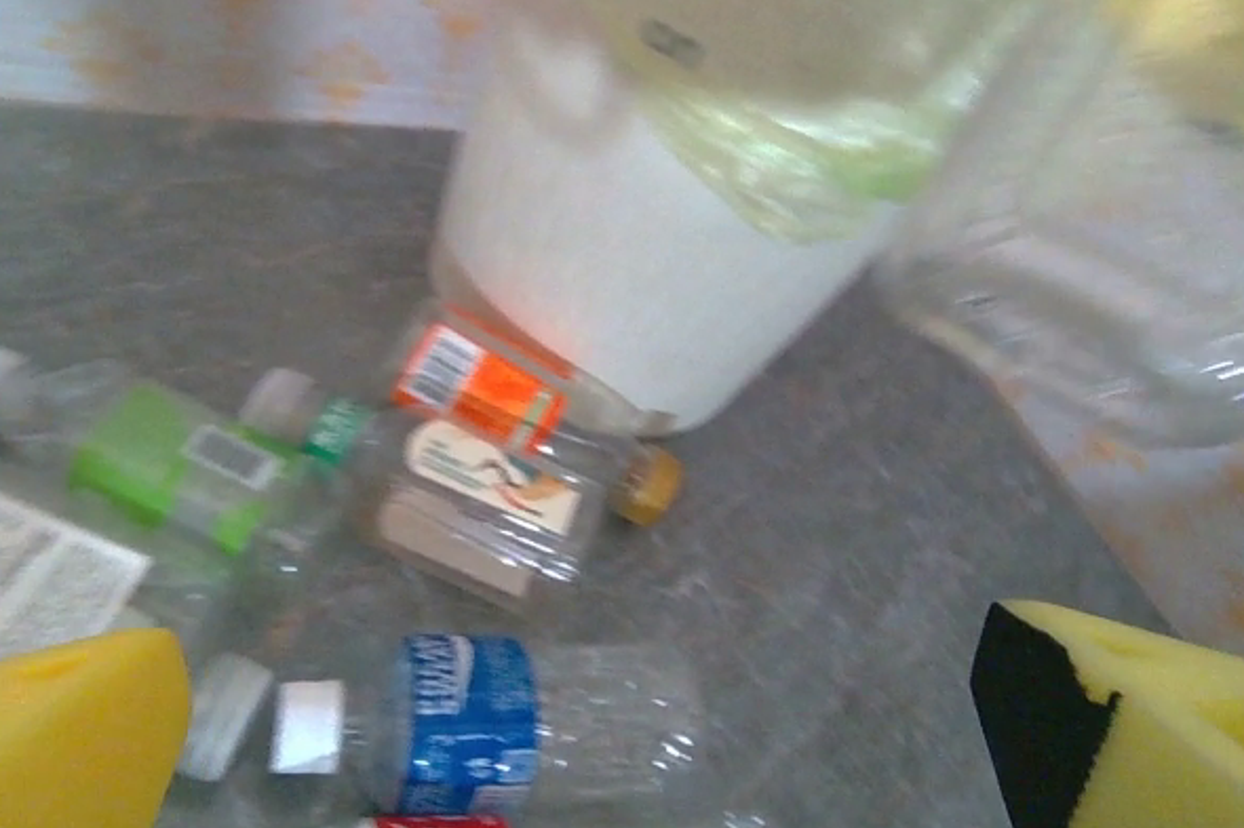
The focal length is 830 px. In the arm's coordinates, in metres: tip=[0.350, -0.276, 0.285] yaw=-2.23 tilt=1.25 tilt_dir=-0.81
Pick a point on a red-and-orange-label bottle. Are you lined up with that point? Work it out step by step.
Red-and-orange-label bottle: pixel (481, 384)
Going straight down, the gripper lands: below the image
Offset right in the image: about 0.040 m
Offset up in the image: about 0.223 m
Image right, in the arm's axes = (cos(yaw), sin(yaw)) = (cos(-2.23), sin(-2.23)) = (-0.612, -0.790)
Image up, in the arm's axes = (-sin(yaw), cos(yaw)) = (0.790, -0.612)
Move = offset right * image right + offset up * image up = 0.040 * (-0.612, -0.790) + 0.223 * (0.790, -0.612) = (0.152, -0.168) m
Target = tip + move = (0.350, -0.276) + (0.152, -0.168) = (0.502, -0.444) m
Length of the move = sqrt(0.152^2 + (-0.168)^2) = 0.227 m
Lined up (within 0.02 m)? 0.227 >= 0.02, so no
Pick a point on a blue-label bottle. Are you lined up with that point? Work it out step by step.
Blue-label bottle: pixel (481, 721)
Going straight down, the gripper lands: below the image
Offset right in the image: about 0.050 m
Offset up in the image: about 0.066 m
Image right, in the arm's axes = (cos(yaw), sin(yaw)) = (cos(-2.23), sin(-2.23)) = (-0.612, -0.790)
Image up, in the arm's axes = (-sin(yaw), cos(yaw)) = (0.790, -0.612)
Move = offset right * image right + offset up * image up = 0.050 * (-0.612, -0.790) + 0.066 * (0.790, -0.612) = (0.022, -0.080) m
Target = tip + move = (0.350, -0.276) + (0.022, -0.080) = (0.372, -0.356) m
Length of the move = sqrt(0.022^2 + (-0.080)^2) = 0.083 m
Lined up (within 0.02 m)? 0.083 >= 0.02, so no
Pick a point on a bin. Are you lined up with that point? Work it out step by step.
Bin: pixel (597, 255)
Going straight down, the gripper lands: below the image
Offset right in the image: about 0.070 m
Offset up in the image: about 0.256 m
Image right, in the arm's axes = (cos(yaw), sin(yaw)) = (cos(-2.23), sin(-2.23)) = (-0.612, -0.790)
Image up, in the arm's axes = (-sin(yaw), cos(yaw)) = (0.790, -0.612)
Move = offset right * image right + offset up * image up = 0.070 * (-0.612, -0.790) + 0.256 * (0.790, -0.612) = (0.159, -0.212) m
Target = tip + move = (0.350, -0.276) + (0.159, -0.212) = (0.509, -0.488) m
Length of the move = sqrt(0.159^2 + (-0.212)^2) = 0.265 m
Lined up (within 0.02 m)? 0.265 >= 0.02, so no
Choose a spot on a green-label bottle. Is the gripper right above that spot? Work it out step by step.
Green-label bottle: pixel (159, 460)
Going straight down, the gripper lands: below the image
Offset right in the image: about -0.083 m
Offset up in the image: about 0.146 m
Image right, in the arm's axes = (cos(yaw), sin(yaw)) = (cos(-2.23), sin(-2.23)) = (-0.612, -0.790)
Image up, in the arm's axes = (-sin(yaw), cos(yaw)) = (0.790, -0.612)
Move = offset right * image right + offset up * image up = -0.083 * (-0.612, -0.790) + 0.146 * (0.790, -0.612) = (0.166, -0.024) m
Target = tip + move = (0.350, -0.276) + (0.166, -0.024) = (0.516, -0.300) m
Length of the move = sqrt(0.166^2 + (-0.024)^2) = 0.168 m
Lined up (within 0.02 m)? 0.168 >= 0.02, so no
